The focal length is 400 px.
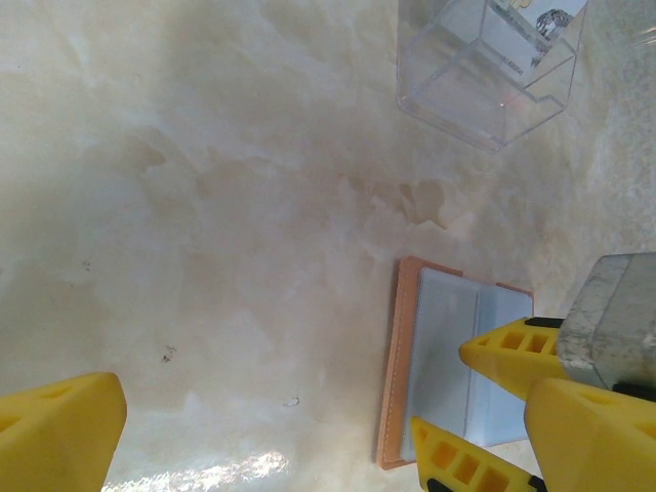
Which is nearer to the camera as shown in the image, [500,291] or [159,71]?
[159,71]

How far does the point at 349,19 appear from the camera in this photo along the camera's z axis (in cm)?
19.4

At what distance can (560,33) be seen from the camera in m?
0.24

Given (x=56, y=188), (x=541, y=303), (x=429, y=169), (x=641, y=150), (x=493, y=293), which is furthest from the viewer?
(x=641, y=150)

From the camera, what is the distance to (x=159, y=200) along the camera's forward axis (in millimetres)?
135

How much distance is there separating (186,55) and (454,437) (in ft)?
0.60

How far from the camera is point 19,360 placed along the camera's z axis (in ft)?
0.36

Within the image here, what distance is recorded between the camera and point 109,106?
12.6 cm

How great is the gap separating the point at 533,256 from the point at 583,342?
23.1cm

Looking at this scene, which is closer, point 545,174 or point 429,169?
point 429,169

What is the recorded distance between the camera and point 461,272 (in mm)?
241

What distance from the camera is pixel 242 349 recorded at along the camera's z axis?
0.498 feet

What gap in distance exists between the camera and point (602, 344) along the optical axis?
0.321 feet

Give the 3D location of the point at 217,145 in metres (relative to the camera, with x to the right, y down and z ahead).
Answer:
(-0.038, -0.039, 0.149)

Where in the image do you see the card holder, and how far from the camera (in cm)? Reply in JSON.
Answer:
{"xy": [451, 369], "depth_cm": 22.1}

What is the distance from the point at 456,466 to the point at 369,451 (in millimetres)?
47

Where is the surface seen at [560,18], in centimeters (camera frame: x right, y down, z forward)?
(14.1, -13.6, 23.5)
